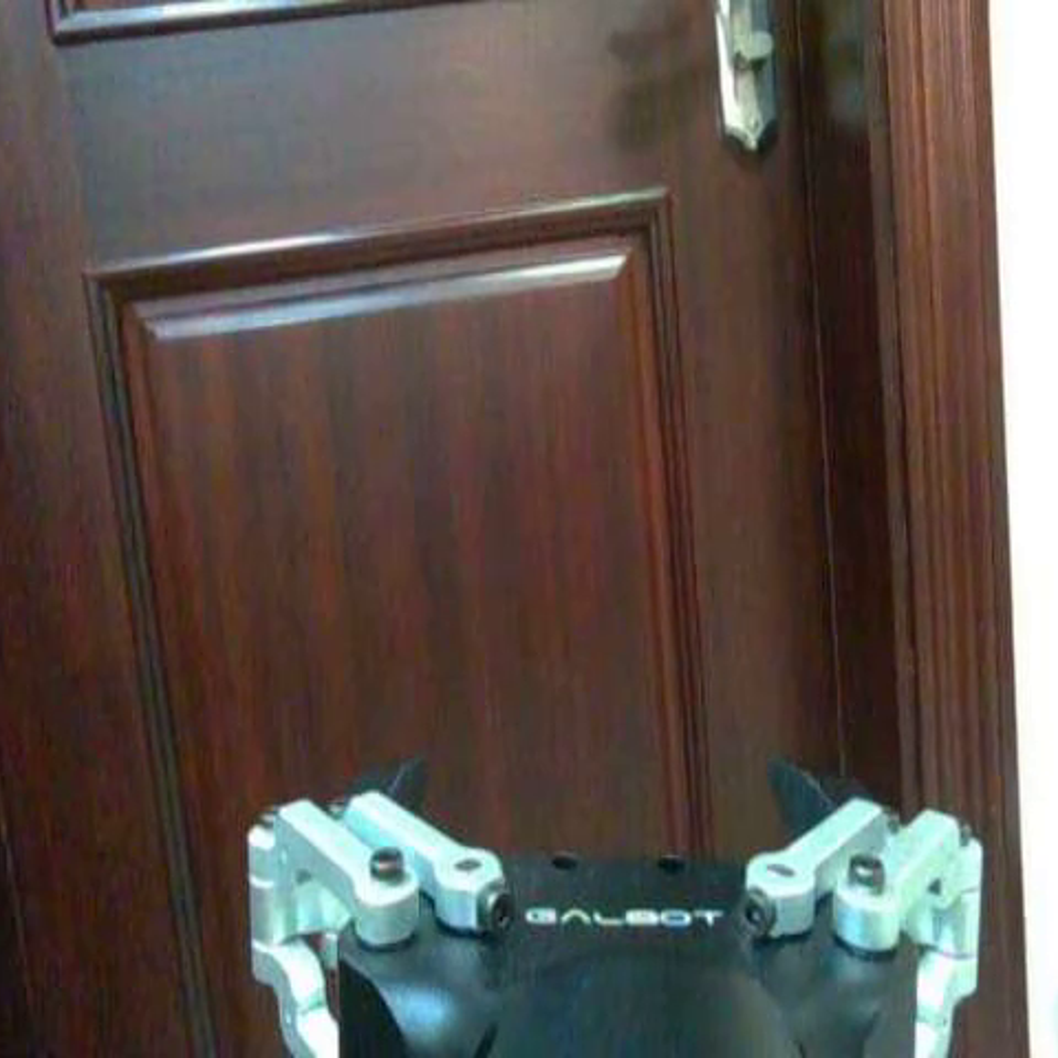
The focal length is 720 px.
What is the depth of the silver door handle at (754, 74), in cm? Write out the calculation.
Real size ≈ 4.1 cm
Opposite edges: (719, 76), (774, 74)
Size in pixels = sqrt((774 - 719)^2 + (76 - 74)^2) = 55 px
Distance from the camera = focal length * real size / size in pixels = 720 * 4.1 / 55 = 53.7 cm
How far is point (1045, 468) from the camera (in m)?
0.490
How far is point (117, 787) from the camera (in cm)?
53.8
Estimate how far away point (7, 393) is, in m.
0.512
